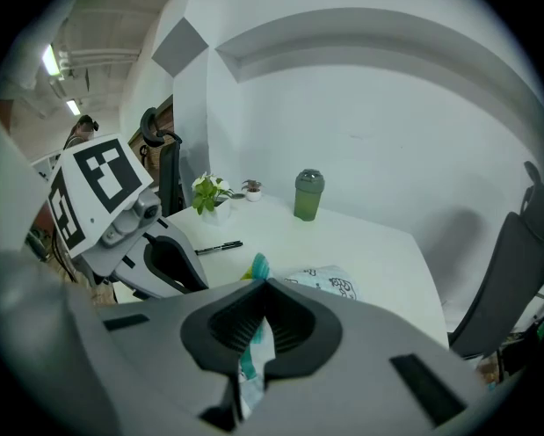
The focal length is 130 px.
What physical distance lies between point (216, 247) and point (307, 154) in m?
0.496

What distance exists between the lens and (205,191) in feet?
0.978

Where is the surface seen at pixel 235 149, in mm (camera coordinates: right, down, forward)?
(-199, -369, 653)

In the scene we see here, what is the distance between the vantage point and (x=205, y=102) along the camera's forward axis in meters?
0.429

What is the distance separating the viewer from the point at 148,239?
0.364 ft

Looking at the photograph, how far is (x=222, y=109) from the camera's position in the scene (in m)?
0.501

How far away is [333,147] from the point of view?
17.99 inches

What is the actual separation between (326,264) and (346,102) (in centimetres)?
54.9

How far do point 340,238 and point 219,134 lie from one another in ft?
2.180

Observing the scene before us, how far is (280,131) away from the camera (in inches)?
20.78

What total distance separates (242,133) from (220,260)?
650 mm

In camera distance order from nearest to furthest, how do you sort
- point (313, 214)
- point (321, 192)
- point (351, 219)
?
point (321, 192)
point (313, 214)
point (351, 219)

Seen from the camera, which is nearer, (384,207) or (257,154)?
(384,207)

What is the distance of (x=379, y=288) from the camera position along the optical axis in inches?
8.12

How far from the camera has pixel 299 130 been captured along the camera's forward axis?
1.606 ft

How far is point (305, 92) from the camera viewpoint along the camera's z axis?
15.76 inches

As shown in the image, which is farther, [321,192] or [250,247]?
[321,192]

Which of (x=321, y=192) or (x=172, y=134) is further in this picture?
(x=172, y=134)

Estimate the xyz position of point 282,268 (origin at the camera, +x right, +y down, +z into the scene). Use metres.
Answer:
(0.021, 0.101, 0.256)

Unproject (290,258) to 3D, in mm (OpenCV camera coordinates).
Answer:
(40, 88, 279)

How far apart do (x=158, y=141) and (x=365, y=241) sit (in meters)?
0.826

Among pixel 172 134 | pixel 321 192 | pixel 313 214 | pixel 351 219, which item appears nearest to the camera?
pixel 321 192

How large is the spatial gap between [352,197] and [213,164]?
0.647 meters
